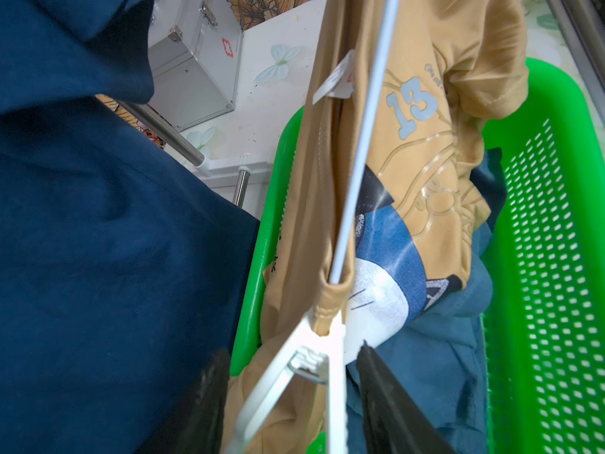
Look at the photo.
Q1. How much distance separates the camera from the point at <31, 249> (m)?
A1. 0.18

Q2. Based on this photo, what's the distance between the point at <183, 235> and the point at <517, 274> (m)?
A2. 0.32

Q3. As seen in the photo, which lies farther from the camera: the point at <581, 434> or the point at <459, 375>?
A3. point at <459, 375>

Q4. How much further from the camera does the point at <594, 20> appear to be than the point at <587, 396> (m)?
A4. 0.15

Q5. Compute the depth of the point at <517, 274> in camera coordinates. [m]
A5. 0.24

